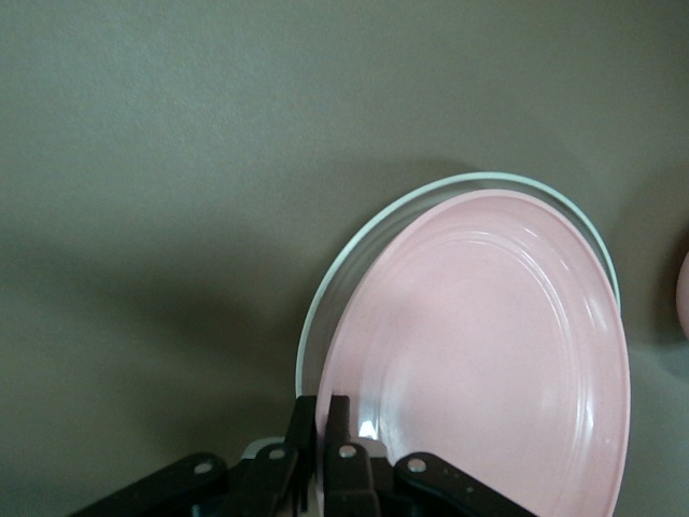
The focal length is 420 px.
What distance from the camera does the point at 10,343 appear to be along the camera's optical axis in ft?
0.585

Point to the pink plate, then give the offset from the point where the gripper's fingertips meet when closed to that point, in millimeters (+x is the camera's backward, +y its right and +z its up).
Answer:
(484, 355), offset (-45, 79, 16)

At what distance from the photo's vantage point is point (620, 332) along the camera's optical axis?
0.739 feet

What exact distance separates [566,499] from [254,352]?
0.583 ft

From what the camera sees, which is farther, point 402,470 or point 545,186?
point 545,186

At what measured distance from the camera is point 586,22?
0.772 ft

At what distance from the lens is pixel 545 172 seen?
0.244 meters

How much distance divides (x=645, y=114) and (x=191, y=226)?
277mm

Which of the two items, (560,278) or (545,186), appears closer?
(560,278)

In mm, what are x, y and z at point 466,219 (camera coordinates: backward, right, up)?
(-191, 54, 20)

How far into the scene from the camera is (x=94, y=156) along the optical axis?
17.6 cm

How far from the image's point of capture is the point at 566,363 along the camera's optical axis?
0.744 feet

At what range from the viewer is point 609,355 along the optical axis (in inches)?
8.93

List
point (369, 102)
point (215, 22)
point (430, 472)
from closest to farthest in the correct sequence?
point (430, 472), point (215, 22), point (369, 102)

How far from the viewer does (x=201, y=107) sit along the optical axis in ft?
0.607

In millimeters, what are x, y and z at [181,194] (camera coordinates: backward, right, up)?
(-189, -75, 31)

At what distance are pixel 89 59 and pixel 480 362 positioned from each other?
22.1 cm

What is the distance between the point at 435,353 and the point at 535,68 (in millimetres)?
167
